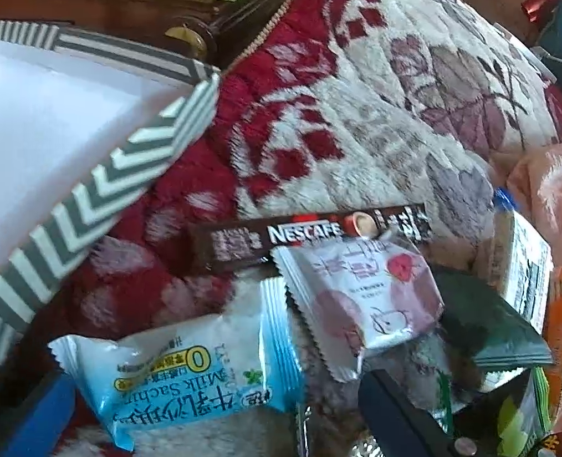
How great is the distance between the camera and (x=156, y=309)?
0.129 meters

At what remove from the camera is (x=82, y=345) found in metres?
0.096

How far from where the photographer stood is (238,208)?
17.5 cm

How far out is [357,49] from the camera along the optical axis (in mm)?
334

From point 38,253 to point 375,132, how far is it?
0.790 ft

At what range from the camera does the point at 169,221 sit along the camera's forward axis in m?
0.163

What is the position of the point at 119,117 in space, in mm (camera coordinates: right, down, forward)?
(-87, -65, 169)

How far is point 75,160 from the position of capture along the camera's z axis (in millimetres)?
146

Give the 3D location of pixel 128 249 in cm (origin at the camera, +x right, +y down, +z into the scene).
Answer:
(-7.0, 0.9, 14.6)

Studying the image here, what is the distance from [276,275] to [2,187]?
14.4 centimetres

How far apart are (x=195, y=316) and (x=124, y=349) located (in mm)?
34

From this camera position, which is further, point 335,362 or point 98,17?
point 98,17

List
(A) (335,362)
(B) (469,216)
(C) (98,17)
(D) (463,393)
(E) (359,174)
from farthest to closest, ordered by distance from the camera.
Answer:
(C) (98,17)
(B) (469,216)
(E) (359,174)
(D) (463,393)
(A) (335,362)

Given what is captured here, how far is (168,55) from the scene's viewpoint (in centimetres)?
15.8

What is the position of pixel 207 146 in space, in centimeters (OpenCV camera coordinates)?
(-4.3, -5.0, 19.8)

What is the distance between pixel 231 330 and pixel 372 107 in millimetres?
240

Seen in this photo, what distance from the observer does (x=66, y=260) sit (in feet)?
0.339

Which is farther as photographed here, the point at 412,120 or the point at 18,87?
the point at 412,120

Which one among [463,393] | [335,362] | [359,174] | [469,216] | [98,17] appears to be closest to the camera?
[335,362]

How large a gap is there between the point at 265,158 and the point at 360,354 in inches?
4.87

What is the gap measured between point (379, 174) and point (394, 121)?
0.087 m

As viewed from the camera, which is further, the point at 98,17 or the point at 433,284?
the point at 98,17

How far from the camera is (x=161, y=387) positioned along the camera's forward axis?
0.318 ft
